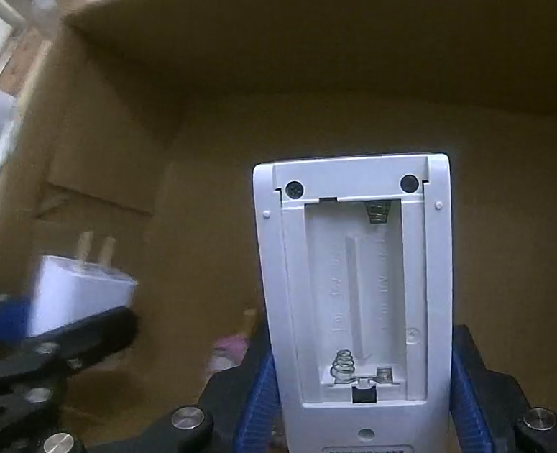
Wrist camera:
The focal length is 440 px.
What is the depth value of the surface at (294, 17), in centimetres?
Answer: Around 14.6 centimetres
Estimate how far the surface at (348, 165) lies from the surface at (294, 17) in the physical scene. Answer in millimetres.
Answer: Around 78 millimetres
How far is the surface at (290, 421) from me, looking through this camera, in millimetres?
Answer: Around 107 millimetres
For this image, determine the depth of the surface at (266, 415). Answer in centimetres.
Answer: Around 9.3 centimetres
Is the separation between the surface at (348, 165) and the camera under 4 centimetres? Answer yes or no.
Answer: No
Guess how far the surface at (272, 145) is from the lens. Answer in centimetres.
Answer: Around 23.1 centimetres
